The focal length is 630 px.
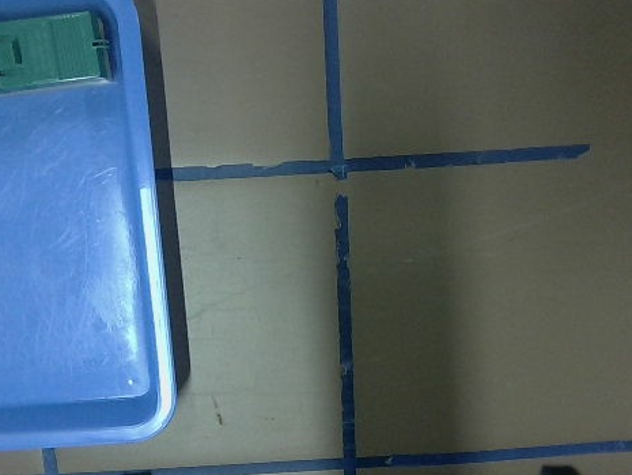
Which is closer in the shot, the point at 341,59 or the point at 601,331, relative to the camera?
the point at 341,59

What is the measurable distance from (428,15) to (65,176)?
28.3cm

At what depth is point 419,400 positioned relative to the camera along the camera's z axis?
0.50m

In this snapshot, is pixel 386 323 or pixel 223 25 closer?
pixel 223 25

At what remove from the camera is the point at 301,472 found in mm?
503

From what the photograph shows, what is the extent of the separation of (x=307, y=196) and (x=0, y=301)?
0.24m

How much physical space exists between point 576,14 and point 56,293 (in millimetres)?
428

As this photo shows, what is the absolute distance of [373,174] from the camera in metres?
0.47

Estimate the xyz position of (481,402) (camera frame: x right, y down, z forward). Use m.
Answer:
(0.131, 0.131, 0.501)

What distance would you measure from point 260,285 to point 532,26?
0.27m

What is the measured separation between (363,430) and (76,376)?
22.9cm

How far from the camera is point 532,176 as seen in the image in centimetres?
47.4

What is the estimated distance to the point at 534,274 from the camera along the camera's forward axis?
0.49 m

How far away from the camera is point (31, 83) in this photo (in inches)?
16.35

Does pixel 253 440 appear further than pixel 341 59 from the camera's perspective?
Yes

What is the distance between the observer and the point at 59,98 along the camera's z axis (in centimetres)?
44.4

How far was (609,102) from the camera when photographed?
0.47m

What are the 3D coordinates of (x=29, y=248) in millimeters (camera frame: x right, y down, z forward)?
(-213, 8, 460)

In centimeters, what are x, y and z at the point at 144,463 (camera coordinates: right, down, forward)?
(-13.7, 18.1, 49.5)

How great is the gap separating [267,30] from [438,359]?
10.92 inches

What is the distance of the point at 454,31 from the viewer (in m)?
0.45
